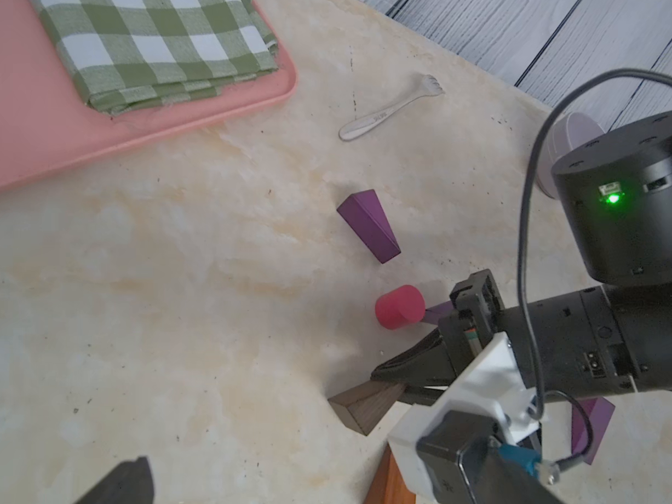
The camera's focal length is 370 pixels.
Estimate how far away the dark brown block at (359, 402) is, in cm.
25.6
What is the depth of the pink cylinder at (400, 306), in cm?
29.7
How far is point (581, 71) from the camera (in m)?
0.56
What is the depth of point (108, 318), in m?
0.23
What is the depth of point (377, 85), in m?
0.42
